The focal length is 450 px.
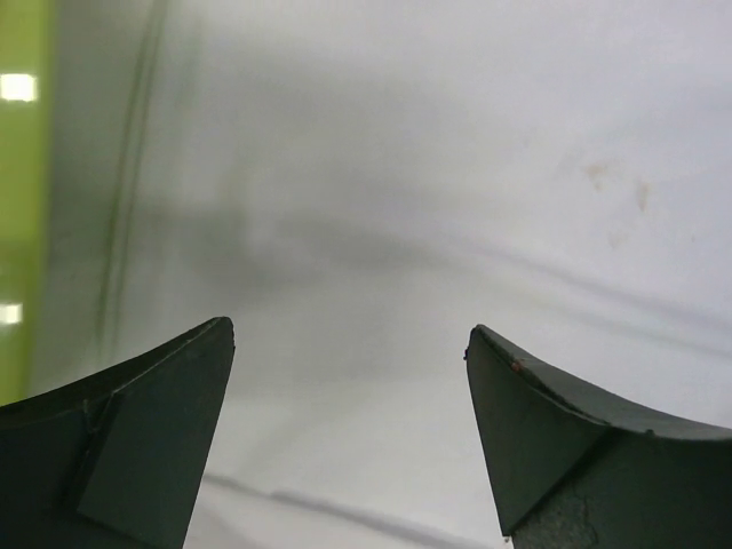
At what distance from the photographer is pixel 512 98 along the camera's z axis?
199mm

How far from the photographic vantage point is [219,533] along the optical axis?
0.746 ft

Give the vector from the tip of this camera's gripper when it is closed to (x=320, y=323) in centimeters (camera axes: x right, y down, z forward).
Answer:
(-1.5, 0.3, 5.7)

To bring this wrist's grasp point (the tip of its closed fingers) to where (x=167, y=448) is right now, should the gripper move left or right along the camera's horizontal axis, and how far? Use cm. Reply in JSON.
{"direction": "left", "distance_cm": 4.0}

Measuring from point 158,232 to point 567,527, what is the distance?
0.537 feet

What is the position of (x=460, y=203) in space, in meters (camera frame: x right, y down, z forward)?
(0.045, -0.035, 0.208)

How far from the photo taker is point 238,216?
0.596ft

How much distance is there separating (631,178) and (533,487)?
20.0 centimetres

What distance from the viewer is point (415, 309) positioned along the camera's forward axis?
21.9 cm

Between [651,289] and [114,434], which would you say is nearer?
[114,434]

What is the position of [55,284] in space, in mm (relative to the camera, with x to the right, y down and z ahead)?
(-118, 2, 170)

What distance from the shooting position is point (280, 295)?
19.7cm

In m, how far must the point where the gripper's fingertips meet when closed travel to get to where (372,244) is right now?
0.063

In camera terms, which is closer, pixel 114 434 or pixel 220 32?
pixel 114 434

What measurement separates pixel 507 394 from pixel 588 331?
0.585 feet

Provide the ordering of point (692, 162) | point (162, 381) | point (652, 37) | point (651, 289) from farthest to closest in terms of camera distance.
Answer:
point (651, 289)
point (692, 162)
point (652, 37)
point (162, 381)

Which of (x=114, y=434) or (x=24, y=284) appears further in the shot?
(x=24, y=284)

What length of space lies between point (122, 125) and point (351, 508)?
0.217 m

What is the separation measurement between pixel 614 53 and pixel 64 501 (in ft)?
0.832

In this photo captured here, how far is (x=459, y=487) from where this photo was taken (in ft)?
0.875

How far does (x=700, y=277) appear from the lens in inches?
10.61

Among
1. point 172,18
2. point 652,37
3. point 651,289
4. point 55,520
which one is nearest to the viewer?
point 55,520

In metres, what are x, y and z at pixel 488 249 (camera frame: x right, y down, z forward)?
(0.061, -0.015, 0.220)

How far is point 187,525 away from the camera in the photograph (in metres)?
0.114

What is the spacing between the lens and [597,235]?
23.7 centimetres

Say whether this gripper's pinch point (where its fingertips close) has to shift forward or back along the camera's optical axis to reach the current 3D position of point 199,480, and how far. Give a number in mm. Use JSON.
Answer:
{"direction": "back", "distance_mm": 27}

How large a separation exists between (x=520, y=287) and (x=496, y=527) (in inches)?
6.54
